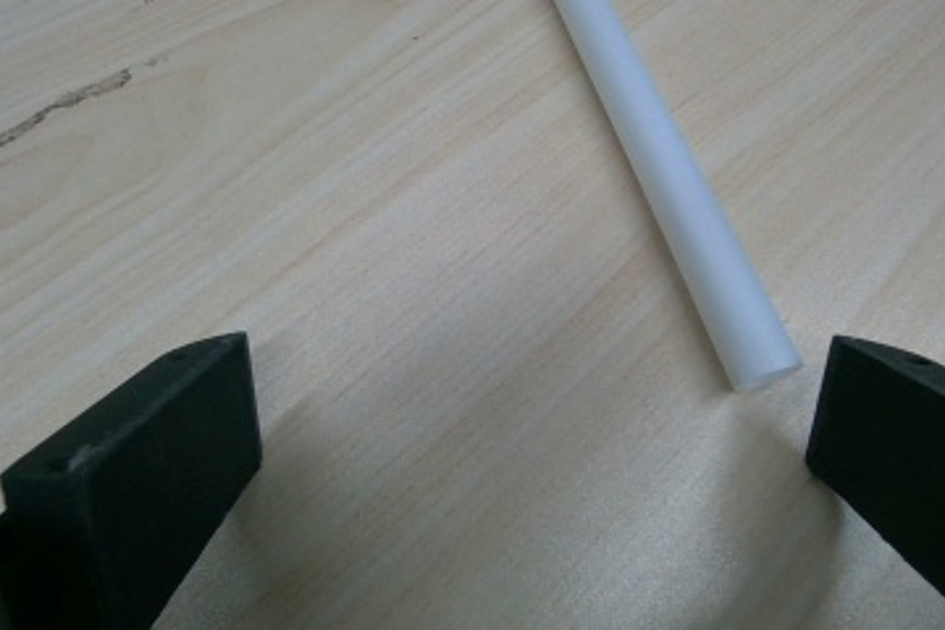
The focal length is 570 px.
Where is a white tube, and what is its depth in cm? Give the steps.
Pixel: (754, 347)
Edge pixels: (648, 199), (700, 173)
Size in pixels = sqrt((700 - 648)^2 + (199 - 173)^2) = 58 px
Real size ≈ 1.1 cm
Depth = focal length * real size / size in pixels = 570 * 1.1 / 58 = 10.8 cm
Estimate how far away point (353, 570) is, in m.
0.092
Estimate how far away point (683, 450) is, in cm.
10.1
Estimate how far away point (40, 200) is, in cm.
12.5
